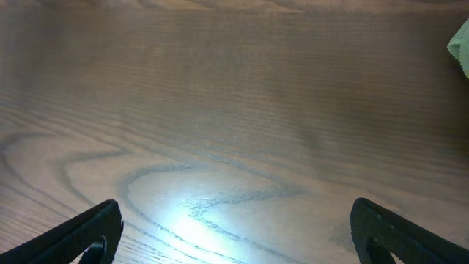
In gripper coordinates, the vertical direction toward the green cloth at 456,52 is up.
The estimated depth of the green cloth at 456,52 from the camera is 20.4 cm.
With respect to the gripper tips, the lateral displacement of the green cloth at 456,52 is 19.4 cm to the right.
